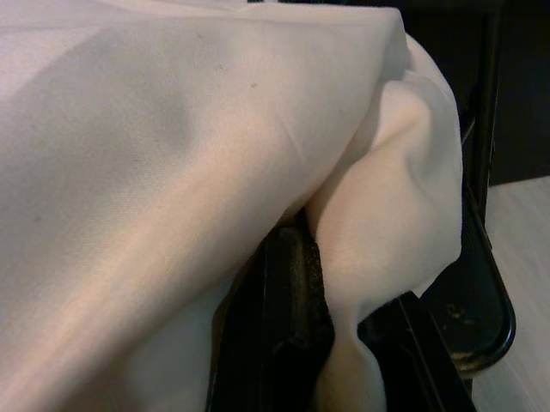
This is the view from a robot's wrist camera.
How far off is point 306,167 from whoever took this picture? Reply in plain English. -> Point 306,167 appears at a camera distance of 69 mm.
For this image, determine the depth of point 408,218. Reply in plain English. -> The camera sees point 408,218 at a depth of 67 mm.
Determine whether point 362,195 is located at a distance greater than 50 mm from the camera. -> yes
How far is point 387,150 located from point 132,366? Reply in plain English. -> The 3D distance between point 387,150 and point 132,366 comes to 68 mm.
